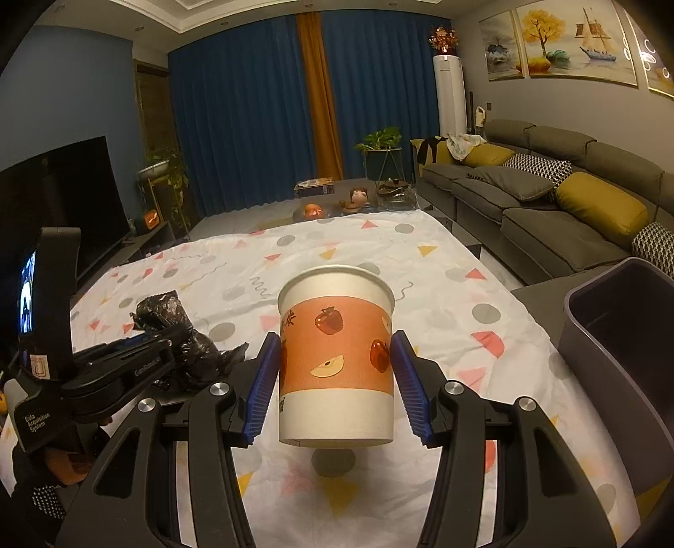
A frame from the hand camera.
Query: I need the actual distance from the grey sofa at (548, 211) to the orange-and-white paper cup at (335, 367), not the on-screen one. Tell me briefly.
Result: I'd say 1.684 m.
Query: I need the actual distance from the spot at pixel (156, 107) to the spot at pixel (276, 474), not the on-screen one. Tell me briefly.
Result: I'd say 3.366 m.
Query: I need the actual distance from the spot at pixel (467, 213) to the spot at pixel (245, 434), not the on-screen one. Tell me briefly.
Result: I'd say 1.908 m.
Query: I need the actual distance from the spot at pixel (189, 336) to the spot at pixel (528, 200), not the on-screen one. Tell me briefly.
Result: I'd say 1.703 m.
Query: I want to know how far the grey sofa at (548, 211) is from the camera. Tell me briefly.
Result: Maybe 1.126 m.
